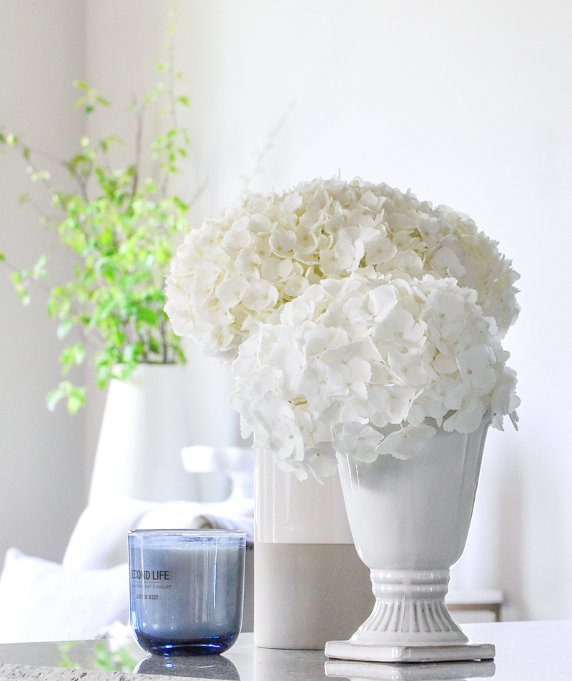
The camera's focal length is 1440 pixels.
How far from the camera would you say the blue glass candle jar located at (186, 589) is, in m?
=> 1.090 metres.
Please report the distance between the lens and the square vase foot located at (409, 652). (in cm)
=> 101.4 centimetres.
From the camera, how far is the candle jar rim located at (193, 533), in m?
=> 1.101 metres.
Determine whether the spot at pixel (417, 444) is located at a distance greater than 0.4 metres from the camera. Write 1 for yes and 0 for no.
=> 1
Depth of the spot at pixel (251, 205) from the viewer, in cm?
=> 114.3 centimetres.
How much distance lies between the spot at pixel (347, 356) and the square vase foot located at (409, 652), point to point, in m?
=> 0.215 metres.
